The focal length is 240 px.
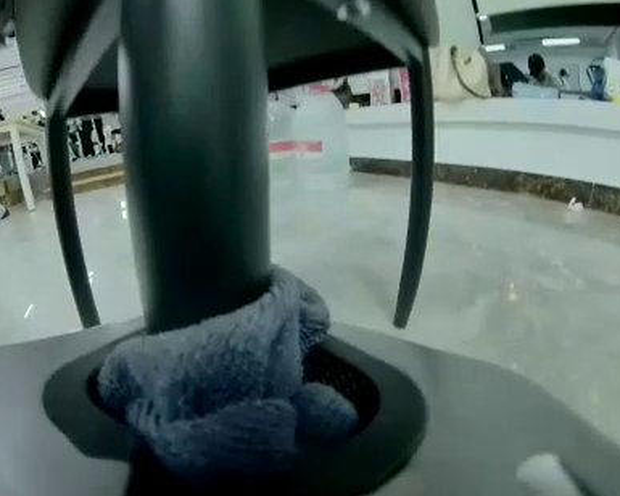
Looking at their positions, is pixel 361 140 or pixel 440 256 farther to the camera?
pixel 361 140

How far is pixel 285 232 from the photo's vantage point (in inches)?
30.10

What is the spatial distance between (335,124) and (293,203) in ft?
1.414

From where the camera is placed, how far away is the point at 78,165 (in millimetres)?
1567

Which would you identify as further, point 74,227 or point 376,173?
point 376,173

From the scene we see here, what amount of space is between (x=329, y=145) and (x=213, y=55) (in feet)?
3.628

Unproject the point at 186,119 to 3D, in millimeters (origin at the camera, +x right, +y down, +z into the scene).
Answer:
(-36, -39, 60)

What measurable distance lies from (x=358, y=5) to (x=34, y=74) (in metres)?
0.238

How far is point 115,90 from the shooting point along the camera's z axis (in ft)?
0.644

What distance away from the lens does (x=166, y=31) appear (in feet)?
0.159

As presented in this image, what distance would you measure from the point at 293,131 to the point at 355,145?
1.697 ft

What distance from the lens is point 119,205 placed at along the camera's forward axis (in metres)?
1.131

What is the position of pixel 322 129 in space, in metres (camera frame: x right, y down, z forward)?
(0.079, -0.534, 1.051)

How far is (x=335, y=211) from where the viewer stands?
2.970ft

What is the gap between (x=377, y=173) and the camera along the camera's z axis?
1456 mm

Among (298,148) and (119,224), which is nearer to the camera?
(119,224)

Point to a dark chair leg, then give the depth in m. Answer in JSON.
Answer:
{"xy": [194, 110], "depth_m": 0.060}

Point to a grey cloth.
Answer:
(206, 408)

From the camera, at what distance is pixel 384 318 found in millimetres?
429
